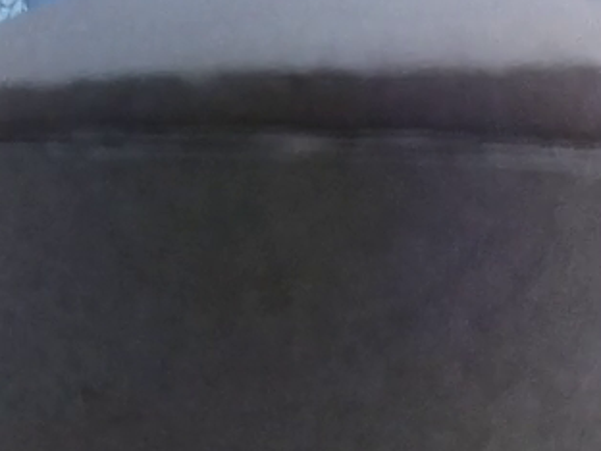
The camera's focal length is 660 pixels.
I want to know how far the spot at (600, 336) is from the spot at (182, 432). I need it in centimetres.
Around 3.5 cm.

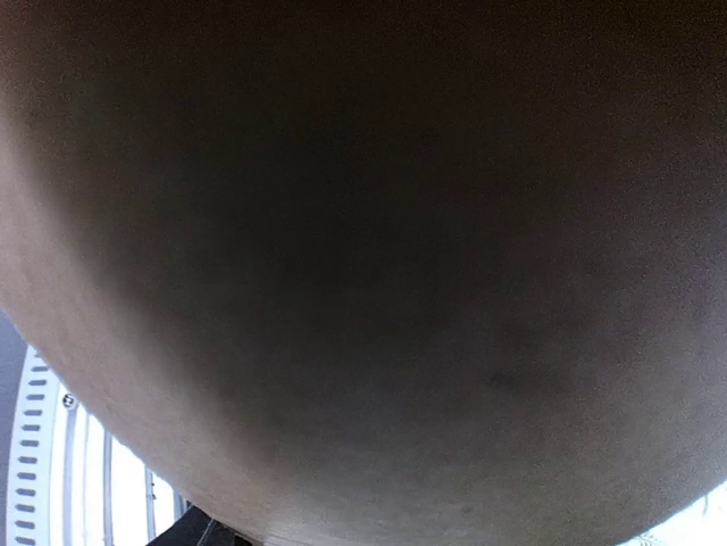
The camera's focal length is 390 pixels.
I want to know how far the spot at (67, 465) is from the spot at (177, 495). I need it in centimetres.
Around 7.8 cm.

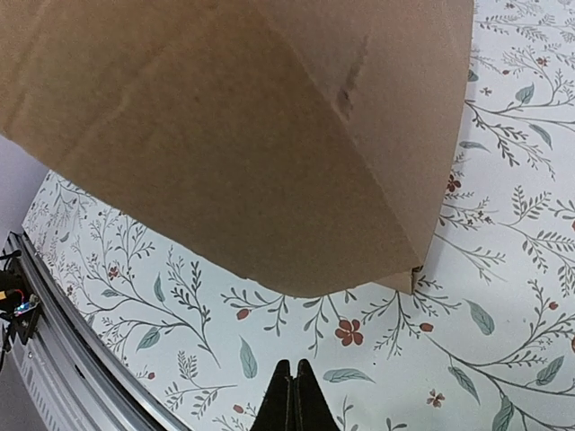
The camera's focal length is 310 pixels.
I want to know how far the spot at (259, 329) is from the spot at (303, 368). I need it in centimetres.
Around 12.6 cm.

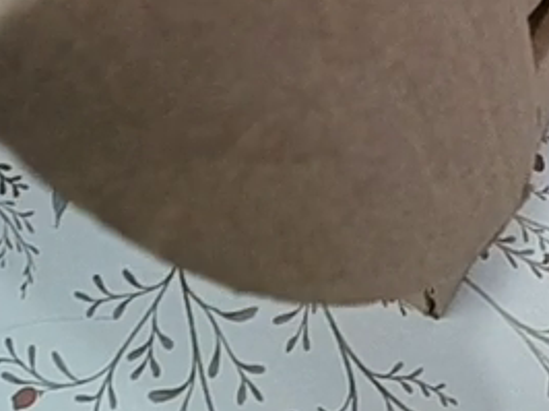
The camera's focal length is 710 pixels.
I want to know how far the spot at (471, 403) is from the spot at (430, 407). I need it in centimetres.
Around 1.1 cm.

